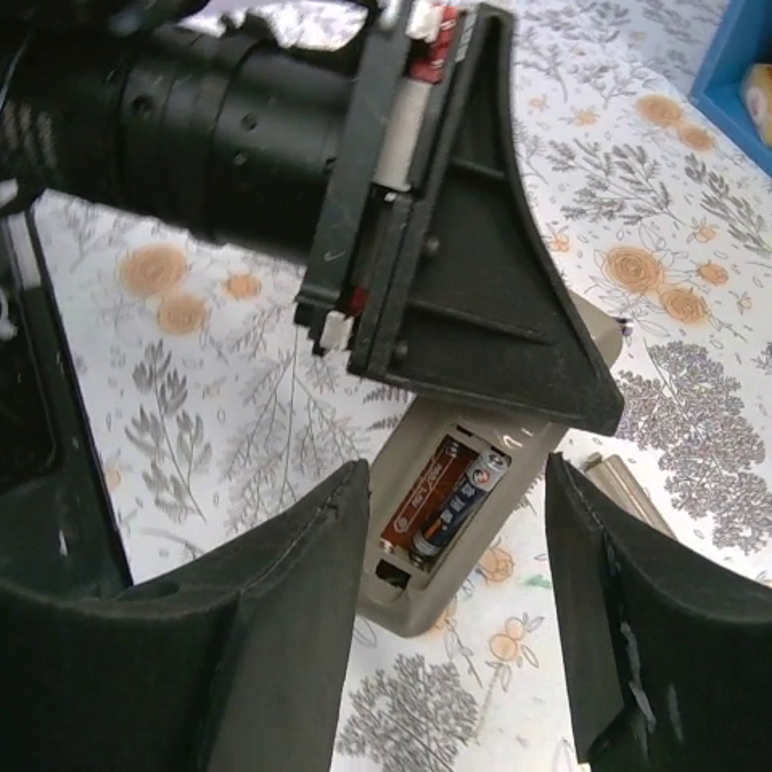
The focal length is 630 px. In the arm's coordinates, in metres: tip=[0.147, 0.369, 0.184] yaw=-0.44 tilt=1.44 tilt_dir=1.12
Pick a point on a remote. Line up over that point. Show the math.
Remote: pixel (417, 599)
Spot straight below the gripper: (437, 565)
Error right in the image ≈ -0.006 m
Error up in the image ≈ -0.009 m
Image right, in the arm's axes = (cos(yaw), sin(yaw)) = (cos(-0.44), sin(-0.44)) = (0.905, -0.426)
Image up, in the arm's axes = (-sin(yaw), cos(yaw)) = (0.426, 0.905)
Move = error right × image right + error up × image up = -0.006 × (0.905, -0.426) + (-0.009) × (0.426, 0.905) = (-0.009, -0.006) m
Target = tip + move = (0.147, 0.369) + (-0.009, -0.006) = (0.138, 0.363) m
Length of the move = √((-0.009)² + (-0.006)²) = 0.011 m
Already lined up (within 0.02 m)? 0.011 < 0.02, so yes
